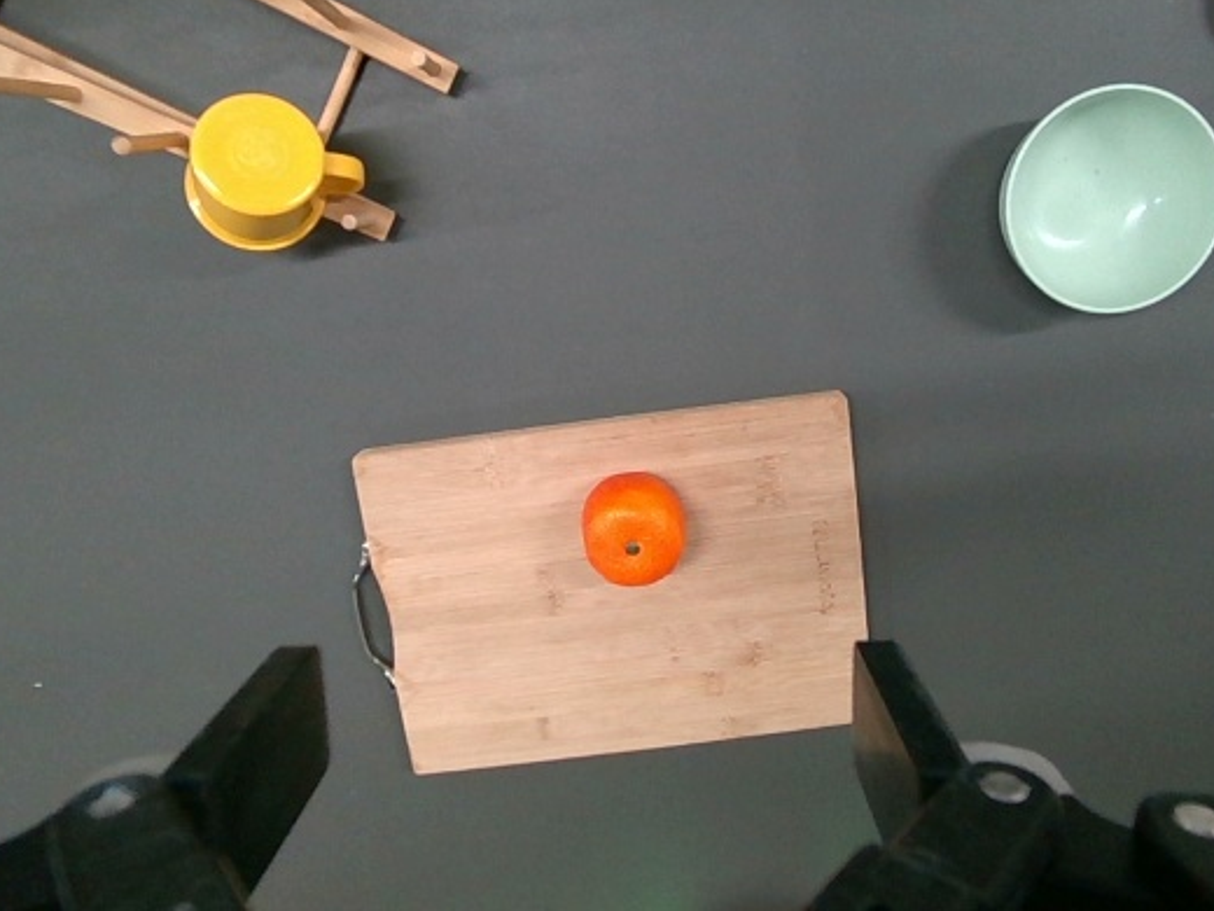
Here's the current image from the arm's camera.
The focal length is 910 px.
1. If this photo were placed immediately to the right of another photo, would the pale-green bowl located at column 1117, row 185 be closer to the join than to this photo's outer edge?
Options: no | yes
no
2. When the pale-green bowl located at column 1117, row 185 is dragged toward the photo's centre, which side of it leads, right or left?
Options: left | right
left
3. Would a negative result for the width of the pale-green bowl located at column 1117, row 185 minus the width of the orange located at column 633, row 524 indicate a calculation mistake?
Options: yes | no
yes
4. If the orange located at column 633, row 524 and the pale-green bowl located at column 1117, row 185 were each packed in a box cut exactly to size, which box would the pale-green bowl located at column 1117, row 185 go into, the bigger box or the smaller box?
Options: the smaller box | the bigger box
the bigger box
